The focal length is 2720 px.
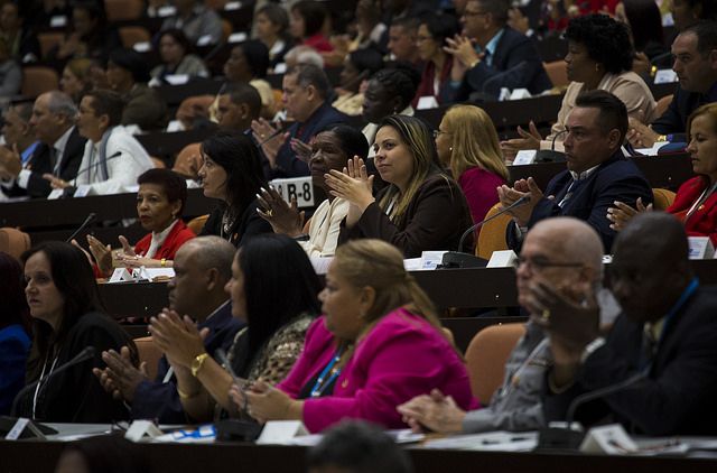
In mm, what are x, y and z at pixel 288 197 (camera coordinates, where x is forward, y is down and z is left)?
(11586, -164, 298)

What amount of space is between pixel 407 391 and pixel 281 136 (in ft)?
23.8

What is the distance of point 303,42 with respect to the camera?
19234 mm

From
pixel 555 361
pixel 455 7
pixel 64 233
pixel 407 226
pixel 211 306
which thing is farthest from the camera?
pixel 455 7

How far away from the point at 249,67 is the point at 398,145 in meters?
7.91

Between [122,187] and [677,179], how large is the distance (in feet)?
13.9

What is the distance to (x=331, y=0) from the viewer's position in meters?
20.8

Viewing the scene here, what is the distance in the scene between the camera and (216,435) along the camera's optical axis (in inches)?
244

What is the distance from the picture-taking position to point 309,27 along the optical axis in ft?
62.7

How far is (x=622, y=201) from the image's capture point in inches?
339

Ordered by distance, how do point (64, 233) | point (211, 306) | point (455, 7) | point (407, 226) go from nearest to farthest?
point (211, 306) → point (407, 226) → point (64, 233) → point (455, 7)

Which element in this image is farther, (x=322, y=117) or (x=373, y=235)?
(x=322, y=117)

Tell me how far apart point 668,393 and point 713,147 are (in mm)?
3107

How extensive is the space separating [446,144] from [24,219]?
3200 millimetres

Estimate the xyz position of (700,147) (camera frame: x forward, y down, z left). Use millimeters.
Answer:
(8297, -271, -1043)

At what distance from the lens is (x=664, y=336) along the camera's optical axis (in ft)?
18.0

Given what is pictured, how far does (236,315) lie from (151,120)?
9.29 m

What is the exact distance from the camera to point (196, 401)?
23.7 feet

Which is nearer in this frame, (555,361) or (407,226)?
(555,361)

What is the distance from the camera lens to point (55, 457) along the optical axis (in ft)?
21.5

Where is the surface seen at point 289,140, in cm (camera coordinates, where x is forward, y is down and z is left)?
(1286, -45, 33)

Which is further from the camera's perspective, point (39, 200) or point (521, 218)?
point (39, 200)

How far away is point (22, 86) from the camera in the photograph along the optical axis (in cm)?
2086
